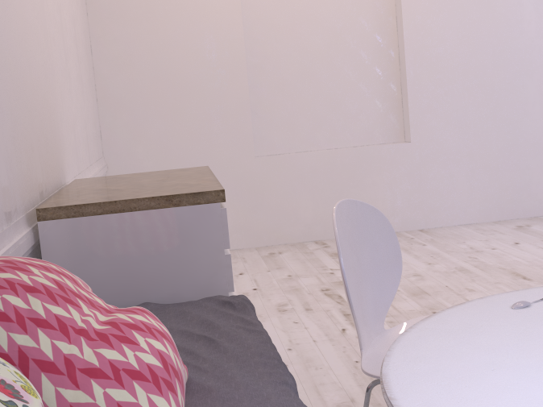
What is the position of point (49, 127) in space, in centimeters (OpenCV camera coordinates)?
(-98, -33, 308)

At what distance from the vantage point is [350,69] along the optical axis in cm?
567

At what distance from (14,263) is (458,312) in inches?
37.8

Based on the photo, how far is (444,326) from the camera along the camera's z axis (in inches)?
60.8

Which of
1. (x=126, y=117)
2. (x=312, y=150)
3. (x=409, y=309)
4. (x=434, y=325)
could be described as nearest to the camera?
(x=434, y=325)

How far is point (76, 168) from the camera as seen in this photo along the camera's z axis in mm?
3839

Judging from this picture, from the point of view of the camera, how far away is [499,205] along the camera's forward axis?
19.2 ft

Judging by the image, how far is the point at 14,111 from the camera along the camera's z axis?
2.41 meters

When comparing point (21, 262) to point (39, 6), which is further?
point (39, 6)

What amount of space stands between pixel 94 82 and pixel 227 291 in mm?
3198

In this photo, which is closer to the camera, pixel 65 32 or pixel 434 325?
pixel 434 325

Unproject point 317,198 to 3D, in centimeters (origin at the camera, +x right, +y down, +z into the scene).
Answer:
(35, -4, 563)

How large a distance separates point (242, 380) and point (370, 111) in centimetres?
428

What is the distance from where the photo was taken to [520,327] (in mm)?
1507

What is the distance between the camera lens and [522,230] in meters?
5.43

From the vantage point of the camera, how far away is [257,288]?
14.4ft

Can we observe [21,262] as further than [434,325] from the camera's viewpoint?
No

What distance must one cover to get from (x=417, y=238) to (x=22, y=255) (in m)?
3.69

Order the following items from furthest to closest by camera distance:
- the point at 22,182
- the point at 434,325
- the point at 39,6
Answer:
the point at 39,6, the point at 22,182, the point at 434,325

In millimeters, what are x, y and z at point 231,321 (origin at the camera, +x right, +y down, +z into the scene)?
(-122, 359, 2180)

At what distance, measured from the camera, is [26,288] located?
4.14 feet

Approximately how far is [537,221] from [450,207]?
659 mm

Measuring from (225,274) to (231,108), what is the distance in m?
3.07
